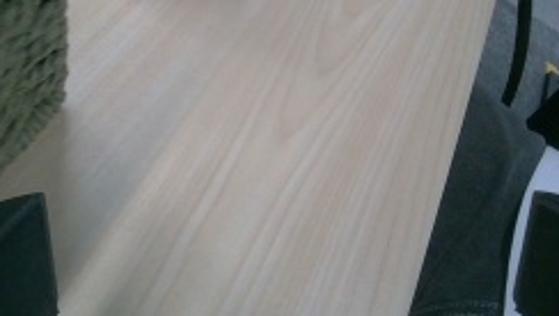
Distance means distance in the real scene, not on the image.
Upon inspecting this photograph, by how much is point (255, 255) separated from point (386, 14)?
151 millimetres

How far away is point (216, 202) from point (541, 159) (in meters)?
0.266

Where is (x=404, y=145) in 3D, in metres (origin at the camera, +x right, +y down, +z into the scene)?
(0.054, -0.005, 0.223)

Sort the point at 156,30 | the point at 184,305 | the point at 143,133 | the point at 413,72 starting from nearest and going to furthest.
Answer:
the point at 184,305, the point at 143,133, the point at 156,30, the point at 413,72

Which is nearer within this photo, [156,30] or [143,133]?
[143,133]

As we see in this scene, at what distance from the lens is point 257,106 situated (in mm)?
201

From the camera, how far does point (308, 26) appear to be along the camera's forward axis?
0.766ft

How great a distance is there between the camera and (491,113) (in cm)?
35.8

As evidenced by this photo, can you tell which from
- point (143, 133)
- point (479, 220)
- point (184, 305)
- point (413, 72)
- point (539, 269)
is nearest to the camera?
point (539, 269)

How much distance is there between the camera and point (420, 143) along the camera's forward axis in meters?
0.228

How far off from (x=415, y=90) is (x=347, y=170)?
0.065m

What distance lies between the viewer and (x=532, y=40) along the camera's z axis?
156.9 centimetres

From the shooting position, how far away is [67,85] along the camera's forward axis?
17.2 cm

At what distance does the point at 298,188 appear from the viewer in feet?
0.627

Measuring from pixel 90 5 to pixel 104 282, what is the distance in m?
0.109

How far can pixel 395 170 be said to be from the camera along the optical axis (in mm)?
215

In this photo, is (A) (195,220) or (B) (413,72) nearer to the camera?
(A) (195,220)

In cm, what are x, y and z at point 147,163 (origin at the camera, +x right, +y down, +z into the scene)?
(-4.6, 0.2, 17.1)

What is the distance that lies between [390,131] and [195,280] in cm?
11.2

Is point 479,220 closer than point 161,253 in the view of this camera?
No

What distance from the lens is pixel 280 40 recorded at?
22.3cm

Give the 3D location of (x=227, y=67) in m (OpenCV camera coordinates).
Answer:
(-0.021, -0.037, 0.204)

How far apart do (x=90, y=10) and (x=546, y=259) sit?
174 millimetres
